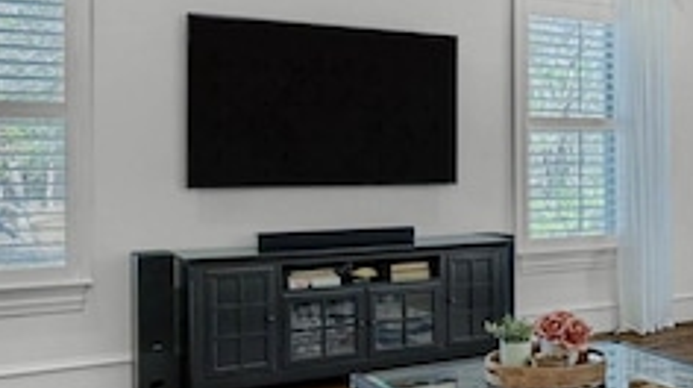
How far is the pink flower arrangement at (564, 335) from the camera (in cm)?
284.0
